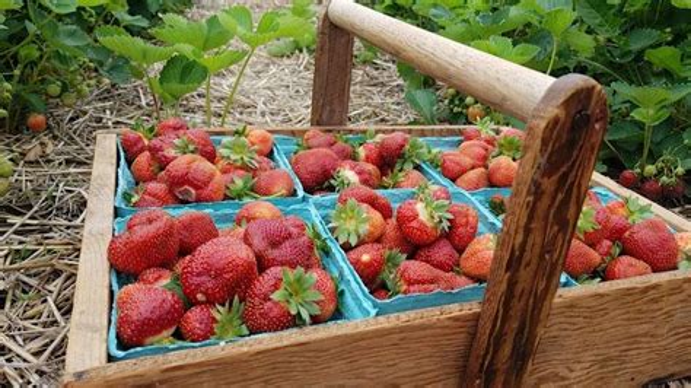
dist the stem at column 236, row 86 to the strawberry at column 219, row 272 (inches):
16.8
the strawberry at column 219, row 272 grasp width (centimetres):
3.8
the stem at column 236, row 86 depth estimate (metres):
0.904
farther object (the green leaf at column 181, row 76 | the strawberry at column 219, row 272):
green leaf
